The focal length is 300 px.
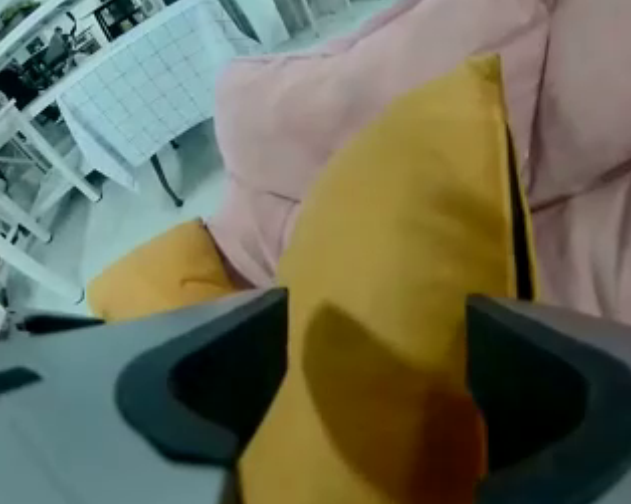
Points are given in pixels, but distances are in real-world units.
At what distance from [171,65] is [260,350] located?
1.06 metres

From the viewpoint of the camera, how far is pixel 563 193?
17.7cm

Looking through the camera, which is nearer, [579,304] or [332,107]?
[579,304]

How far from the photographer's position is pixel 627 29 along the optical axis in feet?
0.25

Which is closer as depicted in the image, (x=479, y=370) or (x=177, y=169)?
(x=479, y=370)

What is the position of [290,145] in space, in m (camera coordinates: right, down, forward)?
(-0.028, -0.106, 0.298)

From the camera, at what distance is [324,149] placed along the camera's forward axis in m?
0.28

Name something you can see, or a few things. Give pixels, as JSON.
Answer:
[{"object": "upright orange fabric cushion", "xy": [394, 300]}]

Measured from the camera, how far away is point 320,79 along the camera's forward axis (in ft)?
0.82

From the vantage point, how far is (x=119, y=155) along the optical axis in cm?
101.1

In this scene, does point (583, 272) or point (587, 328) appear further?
point (583, 272)

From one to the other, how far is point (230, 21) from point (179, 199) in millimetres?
760

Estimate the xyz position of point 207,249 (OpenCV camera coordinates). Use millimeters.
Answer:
(-138, 1, 401)

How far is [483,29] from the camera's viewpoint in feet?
0.48

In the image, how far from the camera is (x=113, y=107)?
87.2 cm

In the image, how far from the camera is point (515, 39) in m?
0.14

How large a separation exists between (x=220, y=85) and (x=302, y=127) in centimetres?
14.3

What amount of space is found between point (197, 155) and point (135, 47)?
0.70 meters
